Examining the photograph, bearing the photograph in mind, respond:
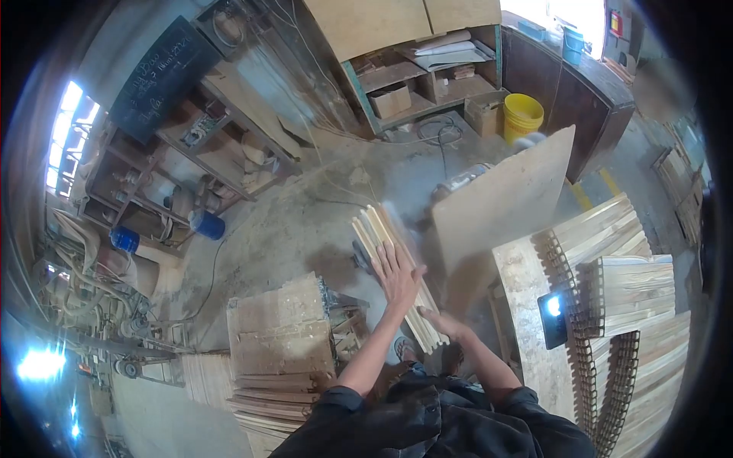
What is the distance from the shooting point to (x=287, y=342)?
84.9 cm

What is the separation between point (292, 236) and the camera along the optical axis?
197.8 cm

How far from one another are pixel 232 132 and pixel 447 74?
207.4 cm

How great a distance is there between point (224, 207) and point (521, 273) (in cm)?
279.0

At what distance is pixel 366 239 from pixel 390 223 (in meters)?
0.083

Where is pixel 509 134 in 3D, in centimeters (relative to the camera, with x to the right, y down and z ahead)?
(116.0, -83.2, 141.4)

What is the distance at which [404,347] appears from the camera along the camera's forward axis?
1.329m

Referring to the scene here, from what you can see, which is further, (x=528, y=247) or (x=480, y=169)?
(x=480, y=169)

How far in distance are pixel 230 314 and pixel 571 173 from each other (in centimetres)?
244.1

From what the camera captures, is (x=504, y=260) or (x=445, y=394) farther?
(x=504, y=260)

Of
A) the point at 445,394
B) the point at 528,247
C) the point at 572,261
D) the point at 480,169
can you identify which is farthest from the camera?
the point at 480,169

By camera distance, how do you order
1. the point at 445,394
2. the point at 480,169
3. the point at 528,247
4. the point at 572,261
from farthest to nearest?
the point at 480,169 > the point at 528,247 > the point at 572,261 > the point at 445,394

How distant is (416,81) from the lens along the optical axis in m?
1.582

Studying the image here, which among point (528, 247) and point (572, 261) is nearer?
point (572, 261)

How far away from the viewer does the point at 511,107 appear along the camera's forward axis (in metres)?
1.287

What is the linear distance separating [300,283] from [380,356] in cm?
54.1

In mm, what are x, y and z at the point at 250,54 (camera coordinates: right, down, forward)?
(-1019, -1740, 1483)

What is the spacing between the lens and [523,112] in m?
1.290

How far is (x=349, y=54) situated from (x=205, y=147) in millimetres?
1411

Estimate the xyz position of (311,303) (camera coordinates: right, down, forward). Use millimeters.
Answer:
(-184, 241, 872)

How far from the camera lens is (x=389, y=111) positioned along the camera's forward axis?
5.566 feet

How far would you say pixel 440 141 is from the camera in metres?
1.796

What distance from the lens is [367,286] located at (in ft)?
5.308
